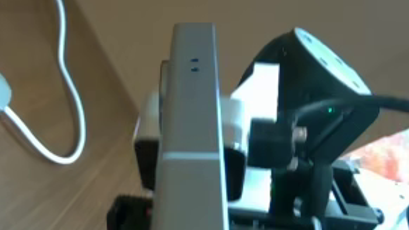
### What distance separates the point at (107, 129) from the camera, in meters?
About 0.772 meters

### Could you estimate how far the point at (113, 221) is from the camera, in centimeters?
About 21.3 centimeters

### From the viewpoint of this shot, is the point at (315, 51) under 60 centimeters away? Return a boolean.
True

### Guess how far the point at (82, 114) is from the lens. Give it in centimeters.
About 69.1 centimeters

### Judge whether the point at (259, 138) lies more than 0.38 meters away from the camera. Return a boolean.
False

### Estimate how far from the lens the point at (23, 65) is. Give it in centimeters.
About 60.8 centimeters

